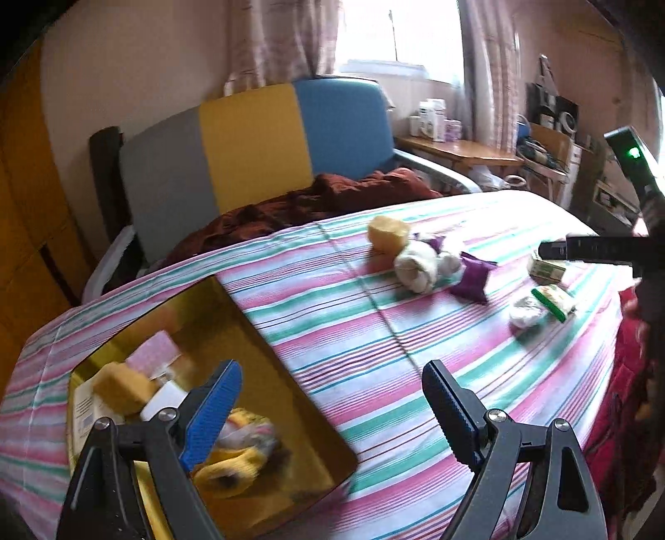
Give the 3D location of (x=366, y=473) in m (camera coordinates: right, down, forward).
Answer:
(0.029, 0.147, 0.166)

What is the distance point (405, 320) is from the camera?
28.7cm

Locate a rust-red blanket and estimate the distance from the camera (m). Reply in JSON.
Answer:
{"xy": [332, 195], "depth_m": 0.718}

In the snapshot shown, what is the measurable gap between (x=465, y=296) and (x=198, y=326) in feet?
1.176

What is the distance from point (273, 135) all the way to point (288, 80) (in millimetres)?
328

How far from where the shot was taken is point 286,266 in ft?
1.276

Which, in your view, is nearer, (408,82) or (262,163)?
(262,163)

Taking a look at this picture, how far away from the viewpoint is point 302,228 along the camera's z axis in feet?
1.581

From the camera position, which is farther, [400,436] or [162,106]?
[162,106]

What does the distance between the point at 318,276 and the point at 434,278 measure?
160 millimetres

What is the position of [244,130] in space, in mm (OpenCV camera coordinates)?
(-317, -588, 764)

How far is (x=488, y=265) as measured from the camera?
0.294 meters

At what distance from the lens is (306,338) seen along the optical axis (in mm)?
280

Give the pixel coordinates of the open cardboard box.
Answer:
[266,349]

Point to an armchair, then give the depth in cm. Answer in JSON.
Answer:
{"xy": [249, 145], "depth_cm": 79.1}

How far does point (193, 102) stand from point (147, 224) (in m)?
0.595

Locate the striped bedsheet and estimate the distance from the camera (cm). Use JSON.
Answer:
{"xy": [374, 332], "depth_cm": 27.8}

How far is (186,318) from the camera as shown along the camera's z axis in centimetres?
30.3

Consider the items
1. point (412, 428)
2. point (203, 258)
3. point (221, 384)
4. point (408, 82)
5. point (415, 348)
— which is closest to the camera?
point (221, 384)

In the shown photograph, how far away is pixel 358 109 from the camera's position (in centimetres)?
84.5

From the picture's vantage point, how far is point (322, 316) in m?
0.302
